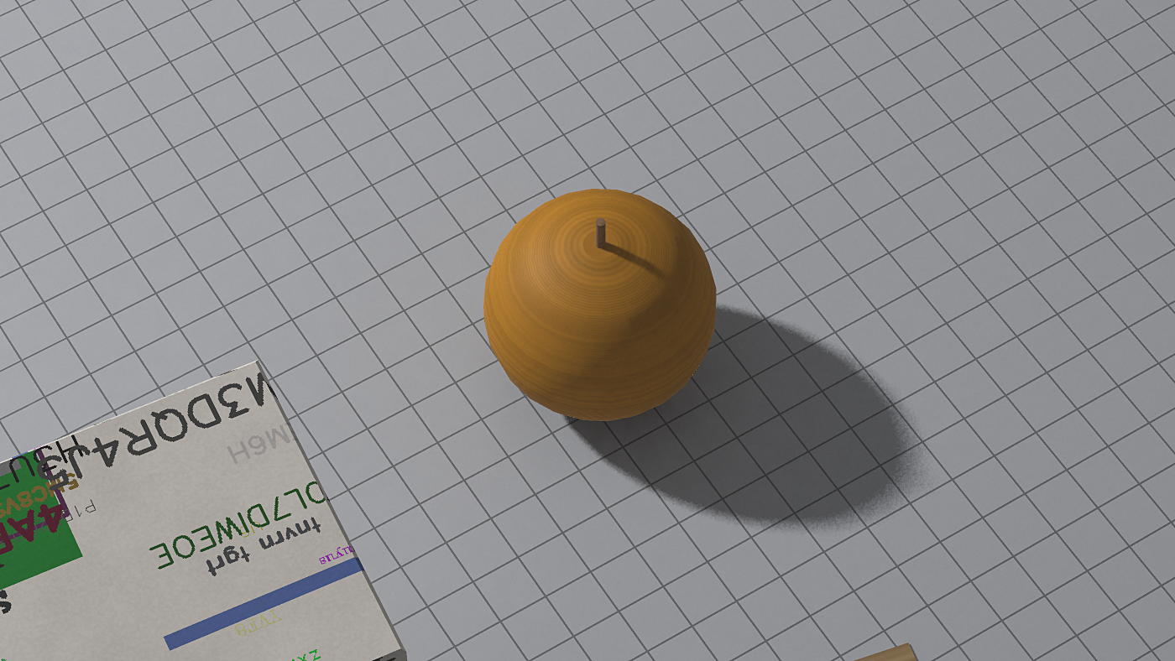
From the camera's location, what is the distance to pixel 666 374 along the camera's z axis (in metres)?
0.856

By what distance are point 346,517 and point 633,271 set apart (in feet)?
0.336

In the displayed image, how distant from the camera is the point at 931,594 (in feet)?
2.818

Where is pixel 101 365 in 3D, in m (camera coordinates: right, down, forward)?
(-0.132, 0.009, 0.897)

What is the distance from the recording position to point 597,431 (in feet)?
2.907

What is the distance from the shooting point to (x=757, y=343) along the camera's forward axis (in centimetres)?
90.1

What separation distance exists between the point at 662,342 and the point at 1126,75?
187 millimetres

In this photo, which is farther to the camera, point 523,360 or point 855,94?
point 855,94

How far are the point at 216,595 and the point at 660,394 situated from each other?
0.762 feet

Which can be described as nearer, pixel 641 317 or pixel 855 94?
pixel 641 317

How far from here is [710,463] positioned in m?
0.881

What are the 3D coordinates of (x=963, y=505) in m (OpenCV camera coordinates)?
(0.100, 0.046, 0.873)

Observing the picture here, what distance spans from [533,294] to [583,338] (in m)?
0.018

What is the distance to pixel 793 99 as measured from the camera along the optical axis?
3.105 feet

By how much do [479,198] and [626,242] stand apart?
0.288 ft

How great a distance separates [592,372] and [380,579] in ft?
0.258

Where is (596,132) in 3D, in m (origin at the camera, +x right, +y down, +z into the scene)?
(0.003, -0.056, 0.940)

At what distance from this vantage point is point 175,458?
669 millimetres

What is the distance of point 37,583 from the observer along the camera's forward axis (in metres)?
0.653

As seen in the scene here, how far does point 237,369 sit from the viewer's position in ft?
2.232

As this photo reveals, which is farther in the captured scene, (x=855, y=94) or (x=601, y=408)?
(x=855, y=94)
